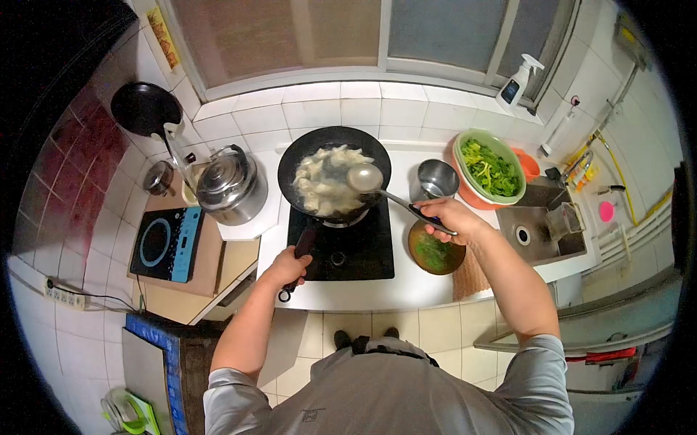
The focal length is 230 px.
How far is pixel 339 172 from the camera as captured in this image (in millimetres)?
672

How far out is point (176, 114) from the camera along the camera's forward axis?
597mm

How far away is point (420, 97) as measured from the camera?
0.643 metres

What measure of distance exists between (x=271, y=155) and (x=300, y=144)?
0.226m

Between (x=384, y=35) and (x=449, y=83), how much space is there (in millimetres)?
311

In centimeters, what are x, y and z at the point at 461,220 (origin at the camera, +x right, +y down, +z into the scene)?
(18.3, 0.5, 32.8)

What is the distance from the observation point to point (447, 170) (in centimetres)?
63.2

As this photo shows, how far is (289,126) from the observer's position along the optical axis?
743 mm

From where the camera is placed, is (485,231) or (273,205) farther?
(273,205)

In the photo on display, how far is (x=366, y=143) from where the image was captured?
0.665 meters

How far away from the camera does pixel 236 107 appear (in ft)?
2.196

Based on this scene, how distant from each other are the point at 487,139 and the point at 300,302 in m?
0.893

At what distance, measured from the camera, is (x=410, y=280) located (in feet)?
2.103

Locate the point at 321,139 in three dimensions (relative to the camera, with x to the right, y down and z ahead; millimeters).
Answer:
(-83, -251, 688)

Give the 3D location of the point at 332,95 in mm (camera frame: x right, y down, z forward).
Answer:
(-47, -396, 646)

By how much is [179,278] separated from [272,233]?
380 mm

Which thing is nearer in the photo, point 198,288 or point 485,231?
point 485,231

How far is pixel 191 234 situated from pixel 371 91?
2.630ft

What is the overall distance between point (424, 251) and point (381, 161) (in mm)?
295

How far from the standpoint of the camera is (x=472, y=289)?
0.599 metres
